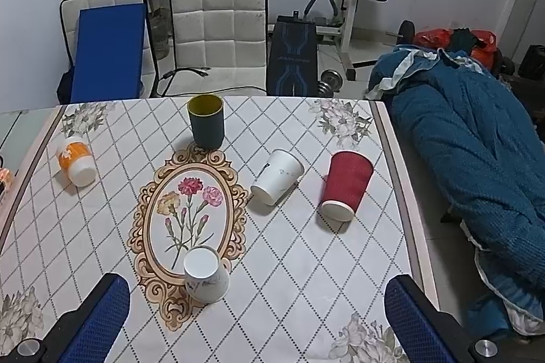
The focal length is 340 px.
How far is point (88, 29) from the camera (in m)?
1.077
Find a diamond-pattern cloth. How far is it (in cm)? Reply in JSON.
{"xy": [285, 304], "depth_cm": 52.3}
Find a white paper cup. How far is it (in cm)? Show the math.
Pixel: (277, 177)
Edges: (261, 205), (292, 154)
Apparent span = sqrt((292 - 261)**2 + (205 - 154)**2) = 60 px
True span ~ 11.8 cm
Depth = focal length * true span / apparent span = 340 * 11.8 / 60 = 66.9 cm
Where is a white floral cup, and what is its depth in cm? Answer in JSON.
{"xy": [205, 274], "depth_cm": 46.8}
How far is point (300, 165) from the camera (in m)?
0.658
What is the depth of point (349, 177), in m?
0.615
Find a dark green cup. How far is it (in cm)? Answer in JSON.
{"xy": [206, 120], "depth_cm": 64.7}
